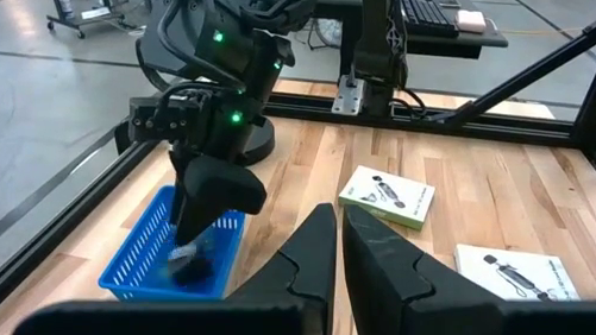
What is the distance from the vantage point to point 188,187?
0.296 meters

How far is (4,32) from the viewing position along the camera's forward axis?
143.51 inches

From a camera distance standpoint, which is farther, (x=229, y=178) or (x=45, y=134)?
(x=45, y=134)

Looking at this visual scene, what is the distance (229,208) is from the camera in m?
0.304

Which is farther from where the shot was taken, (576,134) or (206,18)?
(576,134)

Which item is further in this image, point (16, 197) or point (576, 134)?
point (16, 197)

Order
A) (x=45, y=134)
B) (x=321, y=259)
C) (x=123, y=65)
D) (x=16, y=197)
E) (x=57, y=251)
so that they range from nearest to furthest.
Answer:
(x=321, y=259) → (x=57, y=251) → (x=16, y=197) → (x=45, y=134) → (x=123, y=65)

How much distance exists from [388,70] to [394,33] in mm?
61

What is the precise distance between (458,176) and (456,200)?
6.2 cm

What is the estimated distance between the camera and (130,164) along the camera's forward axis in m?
0.594

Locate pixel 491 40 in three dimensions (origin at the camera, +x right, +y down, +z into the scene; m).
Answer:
(0.512, -0.334, 0.990)

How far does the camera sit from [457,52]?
1012 millimetres

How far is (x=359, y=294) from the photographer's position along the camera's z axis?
85mm

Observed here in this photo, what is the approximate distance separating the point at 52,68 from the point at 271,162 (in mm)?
3118

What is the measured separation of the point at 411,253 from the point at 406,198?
18.58 inches

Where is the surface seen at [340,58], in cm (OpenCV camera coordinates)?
(12.2, -31.1, 108.5)

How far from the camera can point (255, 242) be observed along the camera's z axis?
1.575 ft

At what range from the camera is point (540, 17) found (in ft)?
12.256

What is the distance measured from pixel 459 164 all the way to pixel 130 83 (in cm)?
268.5

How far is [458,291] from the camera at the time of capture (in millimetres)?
60

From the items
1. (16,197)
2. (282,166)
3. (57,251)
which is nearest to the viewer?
(57,251)

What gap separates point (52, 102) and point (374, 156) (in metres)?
2.591

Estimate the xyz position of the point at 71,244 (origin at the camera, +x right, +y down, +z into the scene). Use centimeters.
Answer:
(-27.5, 9.3, 47.3)
